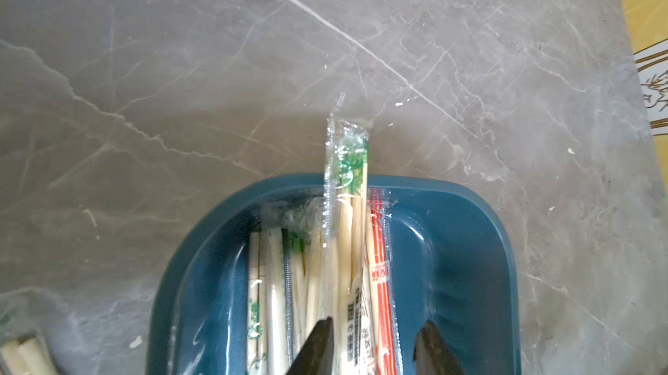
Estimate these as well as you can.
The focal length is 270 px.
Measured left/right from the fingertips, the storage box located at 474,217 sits 2.3 inches to the right.
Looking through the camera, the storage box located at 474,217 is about 5.8 inches away.
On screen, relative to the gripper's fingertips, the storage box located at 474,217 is higher.
